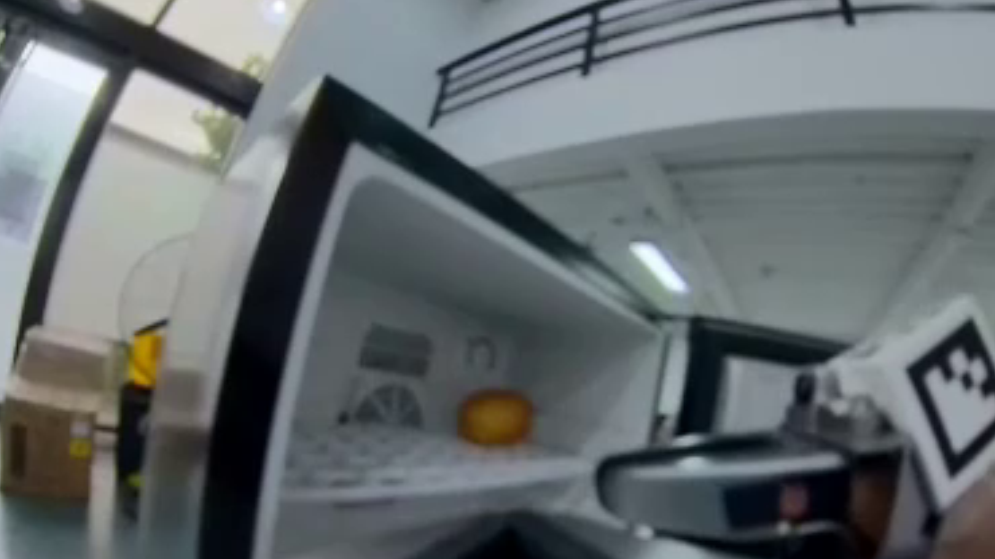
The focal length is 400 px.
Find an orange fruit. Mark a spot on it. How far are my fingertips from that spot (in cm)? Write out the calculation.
Where the fingertips would meet: pixel (529, 499), depth ≈ 11.0 cm
Orange fruit: pixel (493, 415), depth ≈ 40.2 cm
Forward = object depth - fingertip depth = 40.2 - 11.0 = 29.2 cm
Right of the fingertips ≈ -1.7 cm
Down from the fingertips ≈ 4.9 cm
Distance = sqrt(forward^2 + right^2 + down^2) = sqrt(29.2^2 + (-1.7)^2 + 4.9^2) = 29.7 cm
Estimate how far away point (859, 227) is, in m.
2.33
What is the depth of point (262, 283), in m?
0.13
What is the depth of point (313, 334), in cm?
34.7
